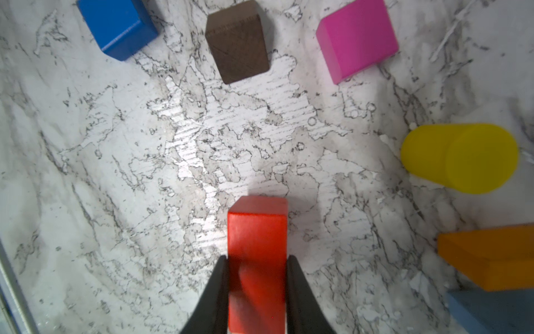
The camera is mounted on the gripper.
Compare the pink cube seen at column 356, row 39 and the blue brick seen at column 117, row 20: which one is farther from the gripper's fingertips?
the blue brick

Is the perpendicular distance from the orange block seen at column 258, row 213 to the gripper's pointing axis greater than 2 inches? Return a boolean.
false

Right or left — which way should the gripper go to back away from the yellow cylinder seen at column 466, row 157?
left

Relative to the photo, should the yellow cylinder seen at column 466, row 157 be pushed down or up so it arrives at the pink cube seen at column 356, row 39?
up

